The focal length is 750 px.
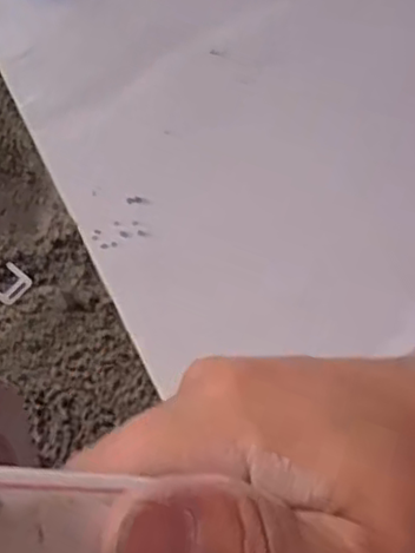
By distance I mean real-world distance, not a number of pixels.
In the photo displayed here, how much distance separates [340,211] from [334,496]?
22.52 inches

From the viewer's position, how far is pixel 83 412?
55.7 cm

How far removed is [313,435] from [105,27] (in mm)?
749

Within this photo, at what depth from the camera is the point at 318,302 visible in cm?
65.6

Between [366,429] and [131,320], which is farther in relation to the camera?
[131,320]

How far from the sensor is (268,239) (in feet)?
2.291

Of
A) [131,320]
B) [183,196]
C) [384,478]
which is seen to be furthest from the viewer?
[183,196]

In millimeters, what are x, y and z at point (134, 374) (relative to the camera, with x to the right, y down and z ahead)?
(-57, 76, 594)

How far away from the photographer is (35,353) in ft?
1.956

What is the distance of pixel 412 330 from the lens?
640 millimetres

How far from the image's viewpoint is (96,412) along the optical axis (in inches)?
22.08

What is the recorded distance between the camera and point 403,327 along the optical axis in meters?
0.644

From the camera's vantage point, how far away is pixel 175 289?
643mm

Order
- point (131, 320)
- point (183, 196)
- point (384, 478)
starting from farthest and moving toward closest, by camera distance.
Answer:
point (183, 196) → point (131, 320) → point (384, 478)

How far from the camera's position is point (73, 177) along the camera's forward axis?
0.711 meters

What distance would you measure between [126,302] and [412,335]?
229 millimetres

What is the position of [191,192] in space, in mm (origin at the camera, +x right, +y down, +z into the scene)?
(-16, -80, 715)

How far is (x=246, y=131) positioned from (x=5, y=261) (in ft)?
0.952

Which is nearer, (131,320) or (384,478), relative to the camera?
(384,478)

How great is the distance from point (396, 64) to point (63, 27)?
1.265 ft

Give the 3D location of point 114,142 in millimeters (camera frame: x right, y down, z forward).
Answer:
(-92, -134, 738)
